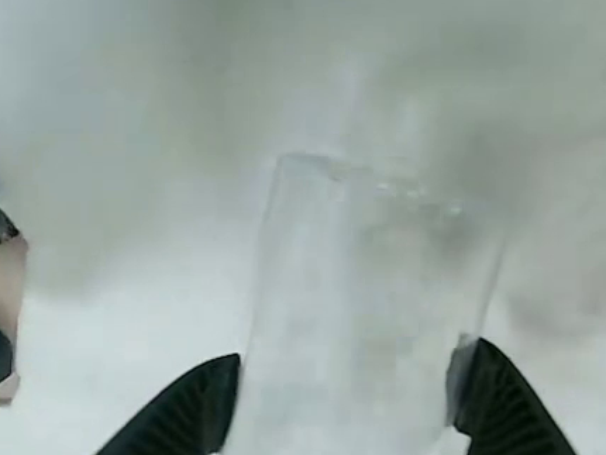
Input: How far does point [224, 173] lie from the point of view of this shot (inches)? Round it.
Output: Its depth is about 6 inches.
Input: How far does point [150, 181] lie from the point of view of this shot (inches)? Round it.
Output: Its depth is about 6 inches.
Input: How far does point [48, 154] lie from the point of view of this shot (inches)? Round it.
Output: Its depth is about 6 inches.
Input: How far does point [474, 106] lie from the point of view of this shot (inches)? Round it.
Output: Its depth is about 5 inches.
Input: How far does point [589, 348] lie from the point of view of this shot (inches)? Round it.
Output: Its depth is about 5 inches.
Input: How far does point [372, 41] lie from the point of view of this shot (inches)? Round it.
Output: Its depth is about 5 inches.
